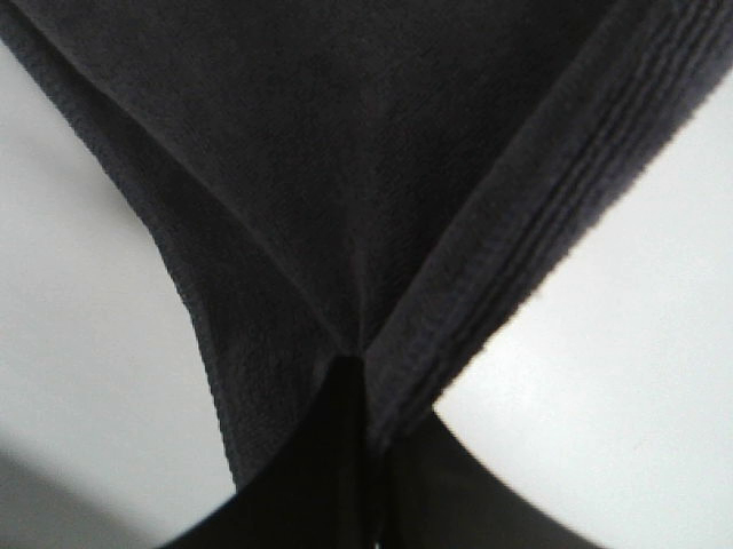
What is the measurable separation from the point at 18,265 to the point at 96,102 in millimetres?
67

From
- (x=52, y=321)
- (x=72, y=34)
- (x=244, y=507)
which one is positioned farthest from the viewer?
(x=52, y=321)

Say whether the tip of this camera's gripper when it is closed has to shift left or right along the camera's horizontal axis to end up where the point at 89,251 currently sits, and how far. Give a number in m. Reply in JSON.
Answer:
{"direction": "left", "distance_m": 0.096}

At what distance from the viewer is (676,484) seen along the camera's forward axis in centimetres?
25.2

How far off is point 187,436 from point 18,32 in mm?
152

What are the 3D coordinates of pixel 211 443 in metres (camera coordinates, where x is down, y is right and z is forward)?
(0.077, -0.060, 0.224)

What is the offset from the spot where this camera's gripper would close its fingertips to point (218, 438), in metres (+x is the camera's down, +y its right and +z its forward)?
(0.043, -0.057, 0.103)

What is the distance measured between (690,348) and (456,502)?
0.206 meters

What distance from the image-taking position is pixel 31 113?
18.7 centimetres

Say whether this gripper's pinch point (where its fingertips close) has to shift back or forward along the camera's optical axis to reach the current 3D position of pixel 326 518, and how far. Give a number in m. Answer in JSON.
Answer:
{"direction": "back", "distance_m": 0.057}

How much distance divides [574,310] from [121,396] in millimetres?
177

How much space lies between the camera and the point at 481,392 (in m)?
0.230

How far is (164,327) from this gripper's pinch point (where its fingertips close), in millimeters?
116

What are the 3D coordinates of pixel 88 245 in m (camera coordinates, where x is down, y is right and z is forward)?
(-0.001, -0.096, 0.200)

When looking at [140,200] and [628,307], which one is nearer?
[140,200]

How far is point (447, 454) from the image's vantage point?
0.263 ft

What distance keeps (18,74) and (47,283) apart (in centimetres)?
7.1

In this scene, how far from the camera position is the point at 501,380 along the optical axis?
0.229 meters

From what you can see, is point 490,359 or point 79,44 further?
point 490,359

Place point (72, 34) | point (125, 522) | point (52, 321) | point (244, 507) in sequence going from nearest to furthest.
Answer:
point (244, 507)
point (72, 34)
point (52, 321)
point (125, 522)

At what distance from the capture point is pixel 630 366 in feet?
0.765

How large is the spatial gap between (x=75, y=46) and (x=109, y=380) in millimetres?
118

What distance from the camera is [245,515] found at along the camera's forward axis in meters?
0.065

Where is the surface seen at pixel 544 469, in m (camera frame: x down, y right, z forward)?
(0.094, 0.077, 0.243)

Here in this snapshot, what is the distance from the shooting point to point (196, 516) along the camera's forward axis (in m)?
0.232

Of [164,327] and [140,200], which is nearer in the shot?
[140,200]

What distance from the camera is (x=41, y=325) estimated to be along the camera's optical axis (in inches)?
8.09
